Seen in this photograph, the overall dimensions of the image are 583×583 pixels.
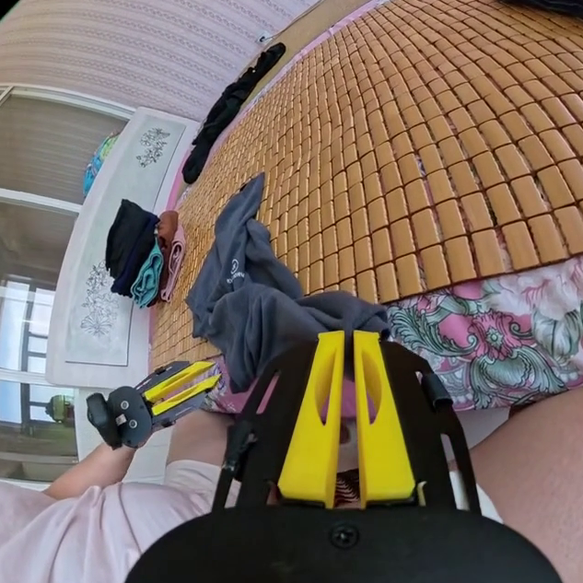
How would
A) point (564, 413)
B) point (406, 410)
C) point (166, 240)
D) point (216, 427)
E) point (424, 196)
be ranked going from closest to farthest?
point (406, 410) → point (564, 413) → point (424, 196) → point (216, 427) → point (166, 240)

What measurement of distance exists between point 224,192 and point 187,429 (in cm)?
63.8

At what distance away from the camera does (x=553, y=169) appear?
131 millimetres

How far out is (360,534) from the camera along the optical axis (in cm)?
3.5

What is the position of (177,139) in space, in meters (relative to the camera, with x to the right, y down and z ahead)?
(-0.891, -1.139, 1.716)

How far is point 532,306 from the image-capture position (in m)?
0.137

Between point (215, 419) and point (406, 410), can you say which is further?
point (215, 419)

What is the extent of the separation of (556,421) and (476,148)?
254 mm

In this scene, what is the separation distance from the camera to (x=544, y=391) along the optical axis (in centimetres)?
12.5

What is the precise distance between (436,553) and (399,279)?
8.99 inches

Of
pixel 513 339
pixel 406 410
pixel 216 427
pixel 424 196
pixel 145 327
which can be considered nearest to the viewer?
pixel 406 410

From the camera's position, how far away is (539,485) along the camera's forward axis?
0.229ft

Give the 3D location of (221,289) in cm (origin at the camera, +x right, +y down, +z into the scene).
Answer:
(-13.7, -0.6, 50.3)

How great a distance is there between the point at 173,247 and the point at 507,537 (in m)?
1.042

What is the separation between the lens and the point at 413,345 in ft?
0.689

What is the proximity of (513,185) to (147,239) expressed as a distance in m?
1.020

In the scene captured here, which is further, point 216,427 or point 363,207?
point 216,427

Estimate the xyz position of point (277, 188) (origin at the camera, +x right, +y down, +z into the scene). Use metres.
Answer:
(-0.032, -0.200, 0.491)

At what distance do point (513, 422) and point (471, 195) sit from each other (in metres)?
0.206

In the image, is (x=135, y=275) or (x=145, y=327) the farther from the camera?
(x=145, y=327)

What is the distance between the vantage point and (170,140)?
1.684m

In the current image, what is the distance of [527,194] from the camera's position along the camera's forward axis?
0.489 ft

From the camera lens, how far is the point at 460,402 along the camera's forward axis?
186 millimetres
